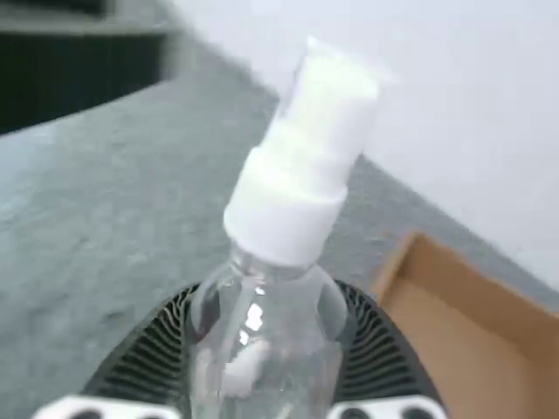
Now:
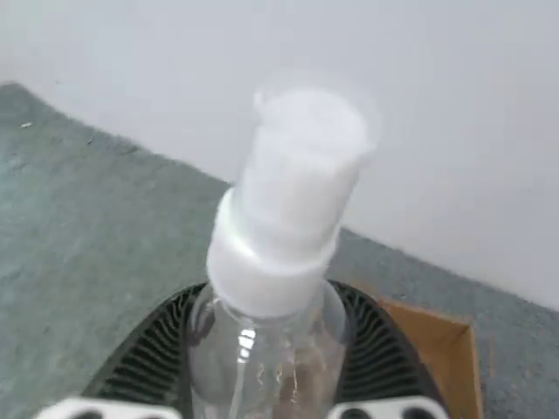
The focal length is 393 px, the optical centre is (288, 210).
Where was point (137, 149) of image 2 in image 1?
[247, 80]
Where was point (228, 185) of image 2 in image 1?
hidden
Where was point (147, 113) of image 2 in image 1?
[269, 45]
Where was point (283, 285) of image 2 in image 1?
moved
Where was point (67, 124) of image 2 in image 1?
[187, 40]
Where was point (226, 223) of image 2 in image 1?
moved
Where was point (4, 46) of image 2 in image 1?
out of view
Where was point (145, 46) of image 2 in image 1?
out of view
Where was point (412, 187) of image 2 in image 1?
[532, 180]
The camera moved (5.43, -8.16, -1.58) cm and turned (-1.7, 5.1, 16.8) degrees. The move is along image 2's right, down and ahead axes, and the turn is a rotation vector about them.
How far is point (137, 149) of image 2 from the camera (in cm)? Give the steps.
Match in image 1: (247, 80)
Lens distortion: small
Corrected for the turn = (247, 80) rotated by (1.7, -5.1, -16.8) degrees = (172, 88)
Parallax in y = 88 - 149 = -61 px
Pixels from centre = 88 - 210 = -122 px
Depth = (focal length · move down - pixels from centre · move ahead) / parallax = (393 · (-8.16) - (-122) · (-1.58)) / (-61) = (-3206.88 - 192.76) / (-61) = -3399.64 / (-61) = 55.7 cm
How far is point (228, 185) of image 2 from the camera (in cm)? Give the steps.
Match in image 1: hidden, so can't triangulate
Estimated depth ≈ 52.1 cm
